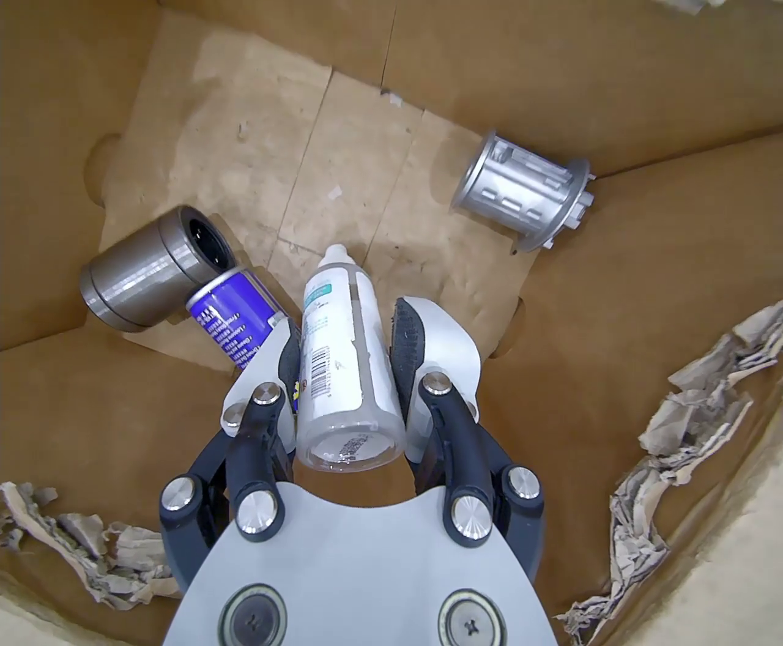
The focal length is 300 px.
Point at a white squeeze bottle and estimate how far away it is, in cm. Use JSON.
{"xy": [342, 391], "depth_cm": 9.4}
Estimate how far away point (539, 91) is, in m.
0.125
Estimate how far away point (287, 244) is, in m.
0.199
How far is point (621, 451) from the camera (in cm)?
10.4
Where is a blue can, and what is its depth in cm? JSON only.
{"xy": [236, 308], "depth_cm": 16.5}
